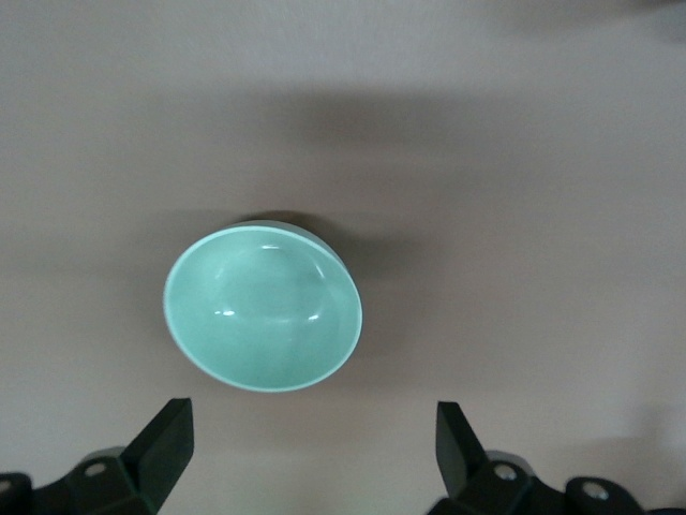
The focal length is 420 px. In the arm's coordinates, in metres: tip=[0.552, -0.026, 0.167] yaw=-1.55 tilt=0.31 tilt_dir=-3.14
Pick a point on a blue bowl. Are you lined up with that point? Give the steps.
Blue bowl: pixel (263, 306)
Spot straight below the gripper: (329, 243)
Offset right in the image ≈ -0.055 m
Offset up in the image ≈ -0.052 m
Image right, in the arm's axes = (cos(yaw), sin(yaw)) = (cos(-1.55), sin(-1.55)) = (0.021, -1.000)
Image up, in the arm's axes = (-sin(yaw), cos(yaw)) = (1.000, 0.021)
Move = offset right × image right + offset up × image up = -0.055 × (0.021, -1.000) + (-0.052) × (1.000, 0.021) = (-0.053, 0.054) m
Goal = tip + move = (0.552, -0.026) + (-0.053, 0.054) = (0.499, 0.028) m
Length of the move = √((-0.053)² + 0.054²) = 0.076 m
Lined up (within 0.02 m)? 0.076 ≥ 0.02, so no
